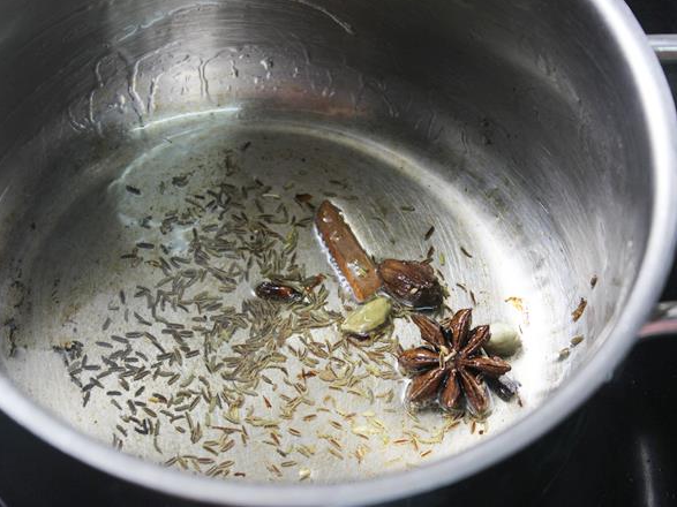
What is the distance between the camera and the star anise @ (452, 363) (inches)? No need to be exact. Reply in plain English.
The estimated depth of the star anise @ (452, 363) from the camera is 13 inches.
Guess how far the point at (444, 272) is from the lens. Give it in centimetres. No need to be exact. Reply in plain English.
In this image, the depth of the point at (444, 272) is roughly 37 centimetres.
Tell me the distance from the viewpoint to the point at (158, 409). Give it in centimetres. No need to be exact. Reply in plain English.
Relative to the camera, the point at (158, 409) sits at a depth of 34 centimetres.
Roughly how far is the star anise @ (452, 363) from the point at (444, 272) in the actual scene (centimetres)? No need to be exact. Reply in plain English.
A string stretched from the star anise @ (452, 363) to the point at (444, 272) would measure 4 centimetres.
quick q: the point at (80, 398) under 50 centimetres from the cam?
yes
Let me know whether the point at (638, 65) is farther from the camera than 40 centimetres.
no
